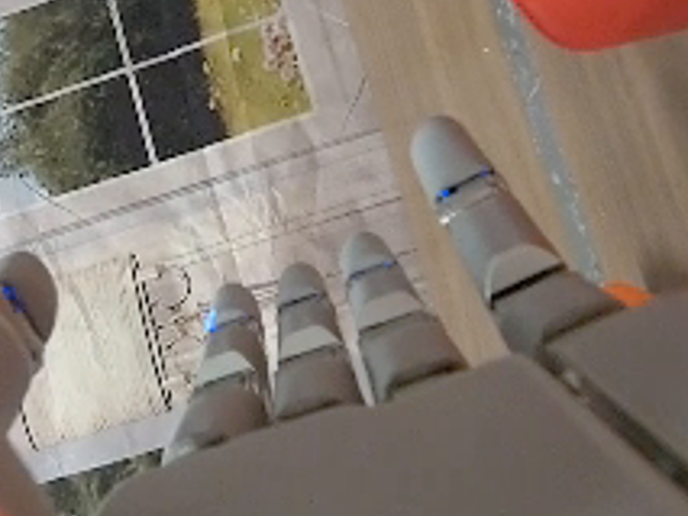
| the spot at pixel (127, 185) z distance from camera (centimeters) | 53.0 |
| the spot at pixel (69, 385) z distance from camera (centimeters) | 50.6 |
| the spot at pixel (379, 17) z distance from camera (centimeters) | 47.2 |
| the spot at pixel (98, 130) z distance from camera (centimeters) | 53.1 |
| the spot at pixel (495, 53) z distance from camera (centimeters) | 31.7 |
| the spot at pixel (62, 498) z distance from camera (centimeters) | 49.6 |
